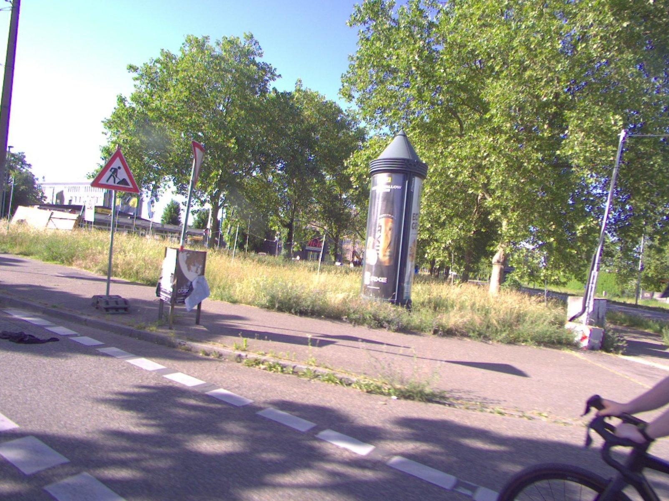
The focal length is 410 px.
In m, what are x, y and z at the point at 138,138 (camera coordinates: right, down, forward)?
(-13.18, -7.24, 28.01)

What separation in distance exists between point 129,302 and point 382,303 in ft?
19.5

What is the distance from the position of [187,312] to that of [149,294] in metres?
3.57

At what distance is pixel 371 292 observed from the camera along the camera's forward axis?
11151mm

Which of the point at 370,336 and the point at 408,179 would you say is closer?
the point at 370,336

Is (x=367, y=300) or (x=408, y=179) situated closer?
(x=367, y=300)

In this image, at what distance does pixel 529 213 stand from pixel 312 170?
1863cm

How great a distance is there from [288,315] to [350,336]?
1953mm

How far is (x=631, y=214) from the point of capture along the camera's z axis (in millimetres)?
19281

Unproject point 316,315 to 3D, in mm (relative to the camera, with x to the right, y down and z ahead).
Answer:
(-425, 1496, 9888)

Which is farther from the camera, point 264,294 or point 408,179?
point 408,179

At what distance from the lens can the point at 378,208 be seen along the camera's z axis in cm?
1177

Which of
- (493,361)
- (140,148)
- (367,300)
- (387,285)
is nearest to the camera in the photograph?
(493,361)

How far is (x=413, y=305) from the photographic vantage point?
12931mm

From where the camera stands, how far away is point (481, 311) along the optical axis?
11.6m

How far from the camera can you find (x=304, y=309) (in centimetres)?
951

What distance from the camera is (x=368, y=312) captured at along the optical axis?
381 inches

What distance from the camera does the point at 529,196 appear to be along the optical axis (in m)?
16.5

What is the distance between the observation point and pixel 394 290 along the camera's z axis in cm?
1155

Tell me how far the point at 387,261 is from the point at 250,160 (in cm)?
2142

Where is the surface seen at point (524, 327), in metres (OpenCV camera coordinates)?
(4.92, 1.90, 10.57)

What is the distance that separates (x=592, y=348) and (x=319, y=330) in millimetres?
8177

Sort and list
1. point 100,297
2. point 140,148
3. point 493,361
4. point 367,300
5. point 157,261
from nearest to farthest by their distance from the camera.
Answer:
point 493,361 → point 100,297 → point 367,300 → point 157,261 → point 140,148
